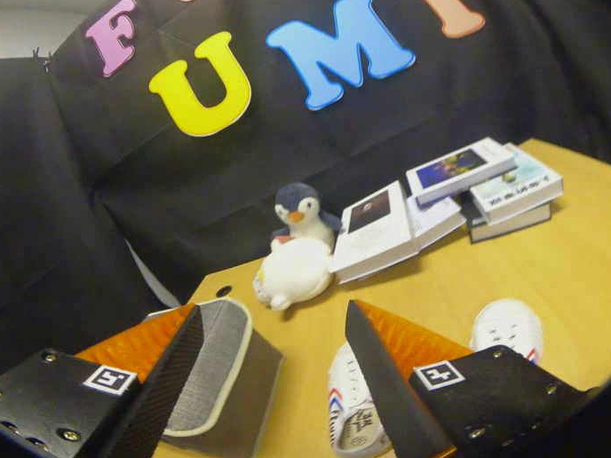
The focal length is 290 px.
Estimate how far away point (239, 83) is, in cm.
83.6
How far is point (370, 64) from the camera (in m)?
0.720
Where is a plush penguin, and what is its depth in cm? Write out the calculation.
Pixel: (314, 225)
Edges: (278, 215), (335, 217)
Span in the image = √((335 - 278)² + (217 - 215)²) = 57 px
Physical span ≈ 13.2 cm
Depth = focal length × physical span / span in the image = 290 × 13.2 / 57 = 67.2 cm
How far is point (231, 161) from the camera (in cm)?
92.2
